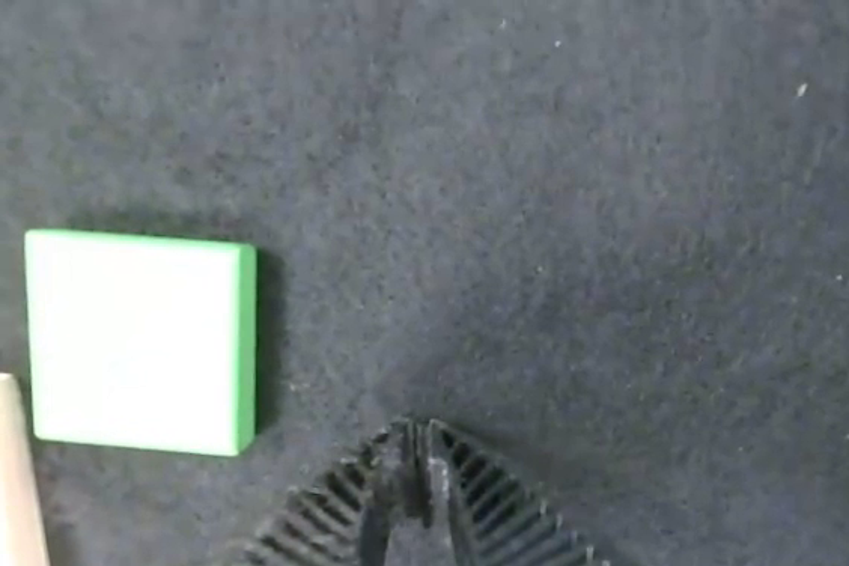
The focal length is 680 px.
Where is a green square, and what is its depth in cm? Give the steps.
Position in the image: (142, 343)
Edge pixels: (28, 340), (255, 344)
Size in pixels = √((255 - 28)² + (344 - 340)²) = 227 px
True size ≈ 3.7 cm
Depth = focal length · true size / size in pixels = 680 · 3.7 / 227 = 11.1 cm
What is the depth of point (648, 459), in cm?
12.2
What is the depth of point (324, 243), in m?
0.119
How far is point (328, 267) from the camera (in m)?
0.120
